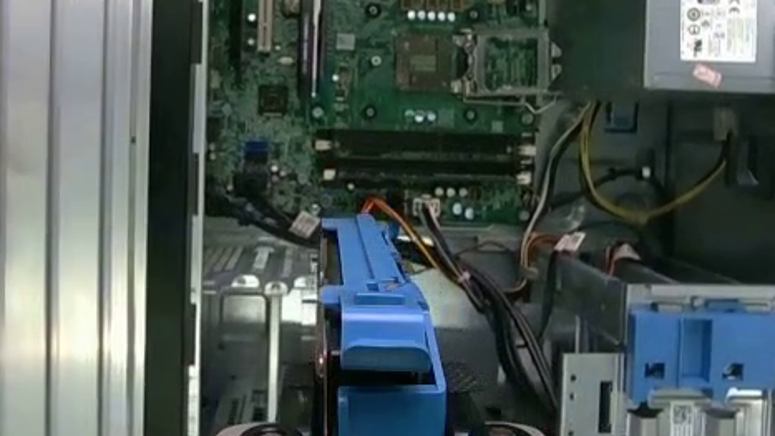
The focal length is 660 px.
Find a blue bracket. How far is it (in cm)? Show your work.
Location: (392, 415)
Edge pixels: (342, 374), (441, 367)
Apparent size = sqrt((441 - 342)**2 + (374 - 367)**2) = 99 px
Real size ~ 2.0 cm
Depth = focal length * real size / apparent size = 660 * 2.0 / 99 = 13.3 cm
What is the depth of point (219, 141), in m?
0.478
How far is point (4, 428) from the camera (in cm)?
49.7
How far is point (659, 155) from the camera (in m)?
0.506
